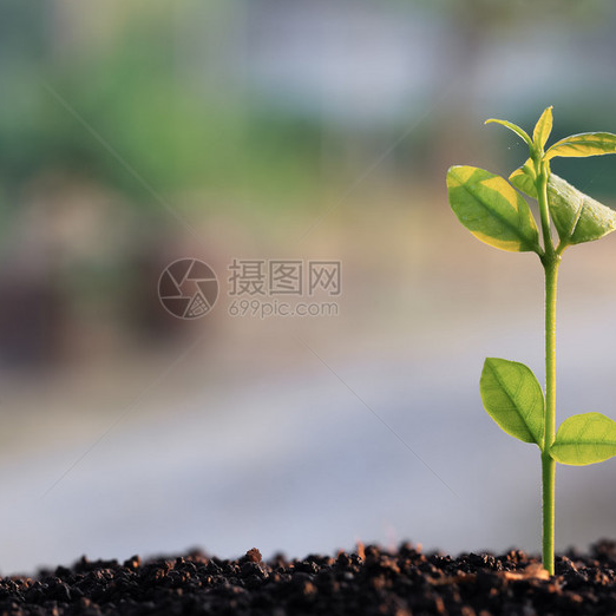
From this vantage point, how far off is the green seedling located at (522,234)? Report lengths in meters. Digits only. 0.304
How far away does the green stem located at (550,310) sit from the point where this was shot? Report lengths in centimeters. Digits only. 30.2
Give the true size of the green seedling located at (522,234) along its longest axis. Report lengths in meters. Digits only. 0.117
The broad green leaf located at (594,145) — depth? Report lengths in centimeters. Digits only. 30.2
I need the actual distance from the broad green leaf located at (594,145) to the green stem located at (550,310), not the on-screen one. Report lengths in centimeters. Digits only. 4.4
